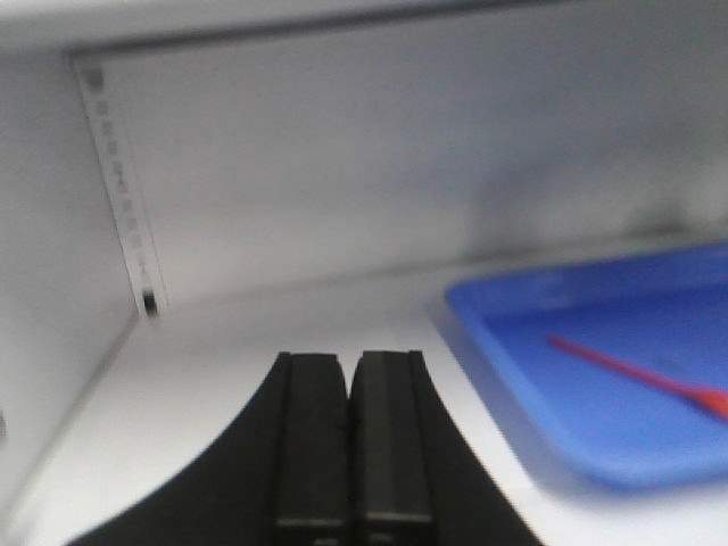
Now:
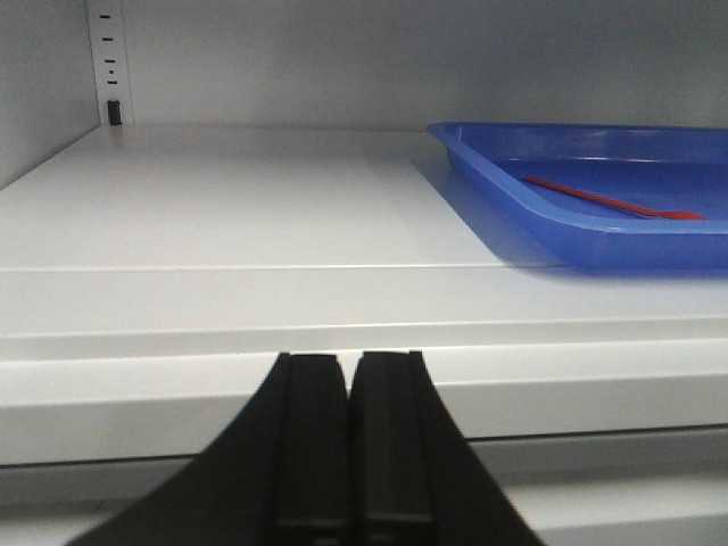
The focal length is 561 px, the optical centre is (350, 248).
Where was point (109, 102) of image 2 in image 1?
[144, 295]
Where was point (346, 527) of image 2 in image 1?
on the gripper
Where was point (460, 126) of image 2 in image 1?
[473, 286]
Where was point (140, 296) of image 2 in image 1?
out of view
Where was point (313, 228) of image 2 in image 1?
hidden
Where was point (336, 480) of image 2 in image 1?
on the gripper
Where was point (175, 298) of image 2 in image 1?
out of view
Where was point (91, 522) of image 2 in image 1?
out of view
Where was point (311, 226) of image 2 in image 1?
hidden
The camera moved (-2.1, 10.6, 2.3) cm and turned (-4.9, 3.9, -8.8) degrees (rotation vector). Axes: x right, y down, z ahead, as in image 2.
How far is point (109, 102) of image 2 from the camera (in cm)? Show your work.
In image 1: (144, 295)
Lens distortion: small
Without the rotation = (144, 295) rotated by (4.9, -3.9, 8.8) degrees = (99, 212)
Disparity in y = 212 - 102 = 110 px
Pixels from centre = 212 - 248 = -36 px
Depth = (focal length * move down - pixels from centre * move ahead) / disparity = (561 * 10.6 - (-36) * 2.3) / 110 = (5946.6 - (-82.8)) / 110 = 6029.4 / 110 = 54.8 cm
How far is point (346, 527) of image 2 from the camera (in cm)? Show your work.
In image 1: it moves with the camera, so can't triangulate
Depth by eye ≈ 6.9 cm
